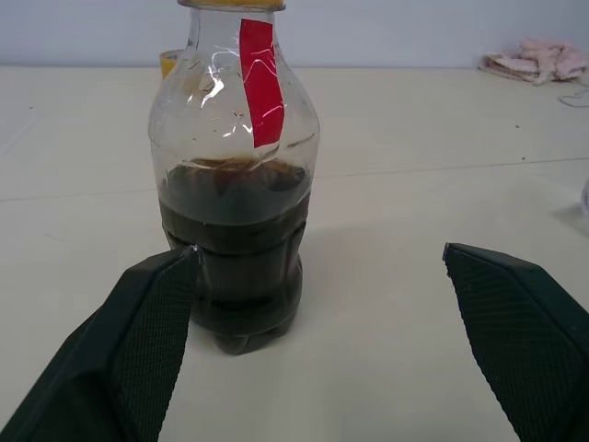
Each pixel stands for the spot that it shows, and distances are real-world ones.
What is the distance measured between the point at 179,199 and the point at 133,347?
0.261ft

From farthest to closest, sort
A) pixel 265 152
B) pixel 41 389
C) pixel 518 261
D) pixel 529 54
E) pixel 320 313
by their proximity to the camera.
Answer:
pixel 529 54
pixel 320 313
pixel 265 152
pixel 518 261
pixel 41 389

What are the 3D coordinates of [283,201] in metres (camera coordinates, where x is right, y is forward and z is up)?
(-0.004, 0.141, 0.008)

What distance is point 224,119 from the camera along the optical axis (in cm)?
12.3

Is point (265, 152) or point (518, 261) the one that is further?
point (265, 152)

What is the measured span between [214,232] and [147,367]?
7.4cm

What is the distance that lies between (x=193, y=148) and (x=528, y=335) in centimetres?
10.7

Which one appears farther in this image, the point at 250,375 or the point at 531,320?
the point at 250,375

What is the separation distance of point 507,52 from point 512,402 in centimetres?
81.4

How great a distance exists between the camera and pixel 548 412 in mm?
65

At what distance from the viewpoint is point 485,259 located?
8.4cm

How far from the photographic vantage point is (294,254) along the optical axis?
176mm

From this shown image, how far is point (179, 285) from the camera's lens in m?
0.09

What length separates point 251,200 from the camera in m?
0.13

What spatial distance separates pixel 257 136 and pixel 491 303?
0.09 meters

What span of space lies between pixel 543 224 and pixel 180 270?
0.30 metres

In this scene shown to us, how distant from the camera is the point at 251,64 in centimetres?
12.1

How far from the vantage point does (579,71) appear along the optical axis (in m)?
0.65

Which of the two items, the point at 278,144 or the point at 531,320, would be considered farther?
the point at 278,144

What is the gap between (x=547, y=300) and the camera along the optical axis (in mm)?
66

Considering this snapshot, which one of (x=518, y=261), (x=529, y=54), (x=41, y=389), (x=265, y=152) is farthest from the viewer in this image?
(x=529, y=54)

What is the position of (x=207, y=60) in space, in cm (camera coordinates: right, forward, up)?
(-2.8, 12.0, 5.4)

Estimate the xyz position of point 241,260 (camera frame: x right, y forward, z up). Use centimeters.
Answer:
(-2.1, 14.7, -1.5)
